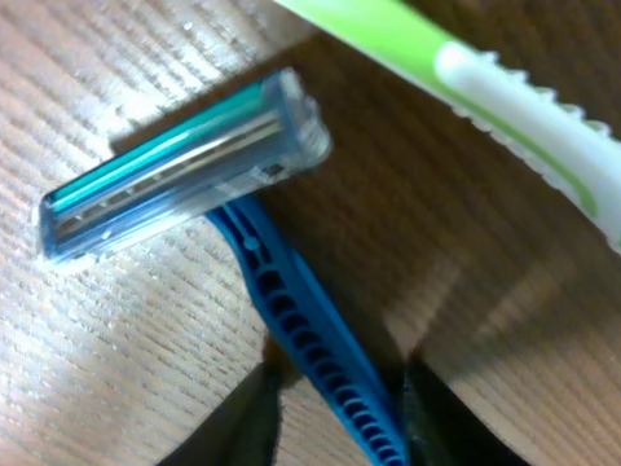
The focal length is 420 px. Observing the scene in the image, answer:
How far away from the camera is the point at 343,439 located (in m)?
0.11

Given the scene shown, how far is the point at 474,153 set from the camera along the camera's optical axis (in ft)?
0.22

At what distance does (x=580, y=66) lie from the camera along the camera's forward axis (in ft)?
0.19

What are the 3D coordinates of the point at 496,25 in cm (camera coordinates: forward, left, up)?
(5.7, -2.6, 2.9)

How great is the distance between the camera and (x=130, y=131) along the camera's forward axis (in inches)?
2.73

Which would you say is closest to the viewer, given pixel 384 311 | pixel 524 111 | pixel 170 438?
pixel 524 111

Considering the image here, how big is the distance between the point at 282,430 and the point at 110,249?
69 mm

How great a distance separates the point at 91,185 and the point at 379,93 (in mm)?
44

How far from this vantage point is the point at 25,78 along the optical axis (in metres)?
0.07

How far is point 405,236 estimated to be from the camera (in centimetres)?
7.5

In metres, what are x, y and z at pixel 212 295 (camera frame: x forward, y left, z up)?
(0.086, 0.020, -0.013)

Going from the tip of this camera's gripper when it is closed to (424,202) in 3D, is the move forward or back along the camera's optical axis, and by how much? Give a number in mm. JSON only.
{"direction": "back", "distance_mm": 23}

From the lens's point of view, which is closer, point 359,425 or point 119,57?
point 119,57

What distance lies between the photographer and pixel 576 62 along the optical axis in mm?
58

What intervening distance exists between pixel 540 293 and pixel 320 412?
0.06 meters

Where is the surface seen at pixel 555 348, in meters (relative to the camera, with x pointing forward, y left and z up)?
(0.088, -0.053, -0.025)

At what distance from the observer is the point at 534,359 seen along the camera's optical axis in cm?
8.9

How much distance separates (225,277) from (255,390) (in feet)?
0.07

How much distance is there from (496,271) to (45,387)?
109mm

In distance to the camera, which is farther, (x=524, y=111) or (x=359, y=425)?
(x=359, y=425)

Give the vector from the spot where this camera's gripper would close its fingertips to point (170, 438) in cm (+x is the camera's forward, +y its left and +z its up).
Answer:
(1.9, 4.1, -2.1)

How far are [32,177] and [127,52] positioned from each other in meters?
0.03

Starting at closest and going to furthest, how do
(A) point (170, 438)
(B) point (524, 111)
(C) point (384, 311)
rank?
(B) point (524, 111) → (C) point (384, 311) → (A) point (170, 438)

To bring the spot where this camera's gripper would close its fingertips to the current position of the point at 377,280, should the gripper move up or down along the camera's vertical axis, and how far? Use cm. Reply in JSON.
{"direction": "up", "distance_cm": 2.5}

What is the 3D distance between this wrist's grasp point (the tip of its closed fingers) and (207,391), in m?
0.03

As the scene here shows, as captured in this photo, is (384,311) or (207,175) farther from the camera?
(384,311)

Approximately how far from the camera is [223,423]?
0.07 meters
